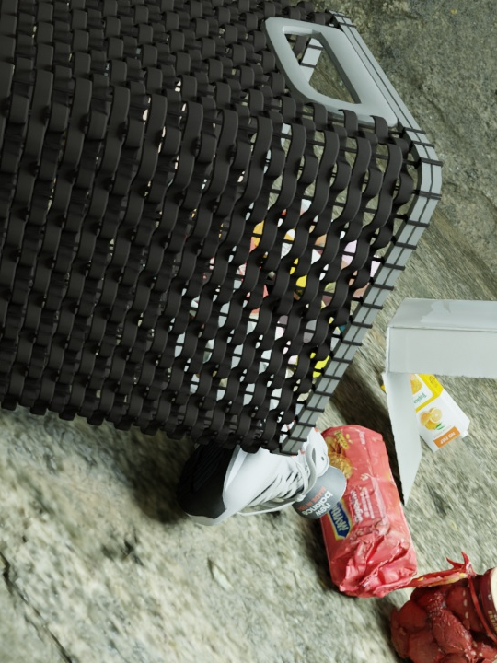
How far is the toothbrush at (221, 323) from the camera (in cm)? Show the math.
Opposite edges: (243, 264), (205, 362)
Real size across the view ≈ 9.5 cm
Apparent size = √((243 − 205)² + (362 − 264)²) = 105 px
Focal length ≈ 840 px
Depth = focal length × real size ÷ apparent size = 840 × 9.5 ÷ 105 = 76.0 cm
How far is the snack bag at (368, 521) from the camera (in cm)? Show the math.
Opposite edges: (345, 425), (380, 597)
Real size across the view ≈ 16.2 cm
Apparent size = √((380 − 345)² + (597 − 425)²) = 176 px
Depth = focal length × real size ÷ apparent size = 840 × 16.2 ÷ 176 = 77.3 cm
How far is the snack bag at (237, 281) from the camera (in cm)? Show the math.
Opposite edges: (270, 192), (207, 361)
Real size across the view ≈ 18.1 cm
Apparent size = √((270 − 207)² + (361 − 192)²) = 180 px
Depth = focal length × real size ÷ apparent size = 840 × 18.1 ÷ 180 = 84.5 cm
